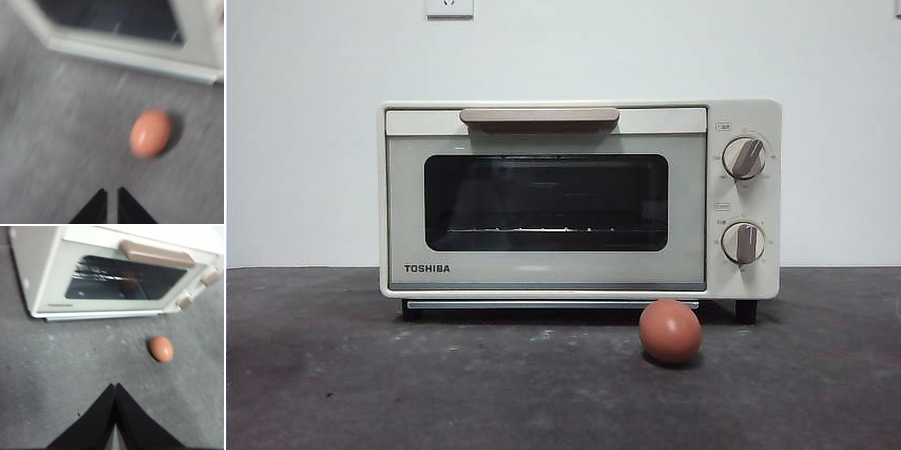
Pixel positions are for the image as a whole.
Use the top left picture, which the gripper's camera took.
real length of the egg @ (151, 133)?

The maximum extent of the egg @ (151, 133) is roughly 0.062m.

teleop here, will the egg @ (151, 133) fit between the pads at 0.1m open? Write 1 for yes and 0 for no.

1

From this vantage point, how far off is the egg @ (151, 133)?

Along the camera's viewing axis, the egg @ (151, 133) is 0.345m out.

